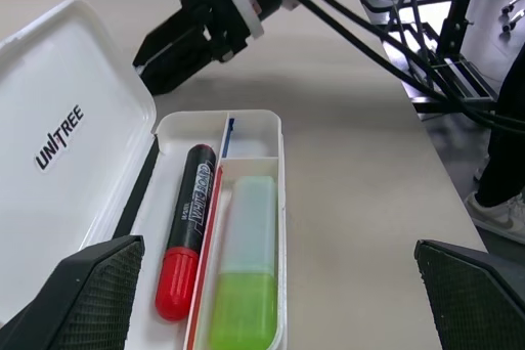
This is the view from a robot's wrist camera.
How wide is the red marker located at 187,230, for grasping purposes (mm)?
Probably around 16 mm.
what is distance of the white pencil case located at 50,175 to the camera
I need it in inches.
Approximately 6.6 in.
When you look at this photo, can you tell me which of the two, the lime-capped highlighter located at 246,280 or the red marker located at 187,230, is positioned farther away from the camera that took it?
Probably the red marker.
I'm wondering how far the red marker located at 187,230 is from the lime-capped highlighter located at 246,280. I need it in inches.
They're about 1.7 in apart.
